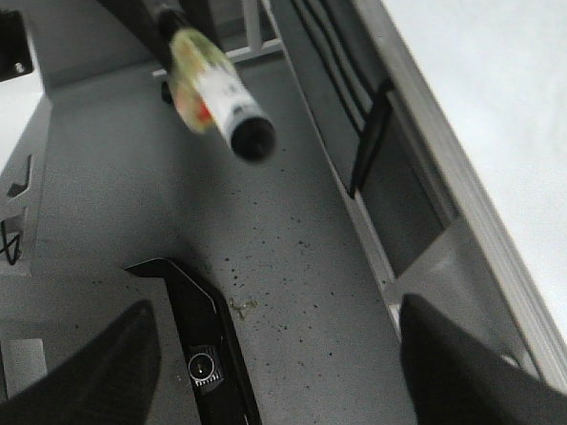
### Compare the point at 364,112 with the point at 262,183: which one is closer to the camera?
The point at 364,112 sits closer.

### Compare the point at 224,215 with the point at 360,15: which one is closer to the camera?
The point at 360,15 sits closer.

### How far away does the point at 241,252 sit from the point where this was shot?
113.9 cm.

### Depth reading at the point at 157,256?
Around 113.8 cm.

